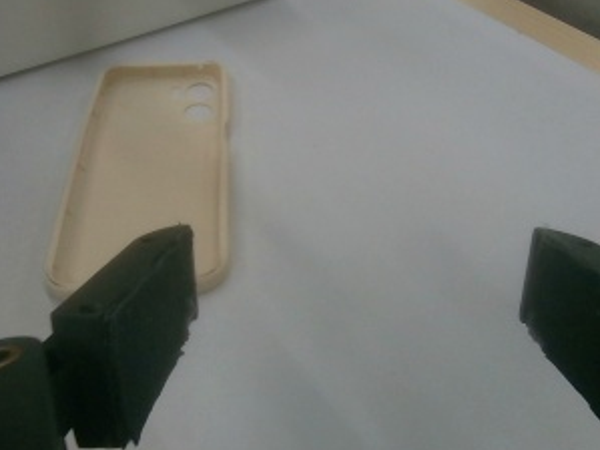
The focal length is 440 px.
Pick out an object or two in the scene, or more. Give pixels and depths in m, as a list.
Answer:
- beige case (145,169): 0.246 m

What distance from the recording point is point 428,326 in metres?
0.197

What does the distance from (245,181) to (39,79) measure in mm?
166

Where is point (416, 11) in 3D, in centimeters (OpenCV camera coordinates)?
(10.0, -18.3, 36.4)

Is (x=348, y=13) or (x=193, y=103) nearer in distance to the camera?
(x=193, y=103)

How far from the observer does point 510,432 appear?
6.69 inches

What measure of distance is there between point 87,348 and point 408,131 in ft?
0.796

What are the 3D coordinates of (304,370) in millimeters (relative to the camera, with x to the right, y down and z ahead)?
(2, 61, 184)

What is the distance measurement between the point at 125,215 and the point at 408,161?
0.161 meters

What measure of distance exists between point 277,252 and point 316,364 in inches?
2.32

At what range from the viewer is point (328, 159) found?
25.7 cm

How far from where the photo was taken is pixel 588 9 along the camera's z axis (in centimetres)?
179.6

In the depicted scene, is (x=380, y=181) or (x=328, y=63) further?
(x=328, y=63)

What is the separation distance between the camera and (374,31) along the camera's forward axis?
34.2 cm

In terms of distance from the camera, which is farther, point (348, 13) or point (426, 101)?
point (348, 13)

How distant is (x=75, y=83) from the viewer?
0.292 meters

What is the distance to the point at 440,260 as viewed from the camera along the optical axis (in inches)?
8.56

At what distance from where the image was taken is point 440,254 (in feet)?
0.720
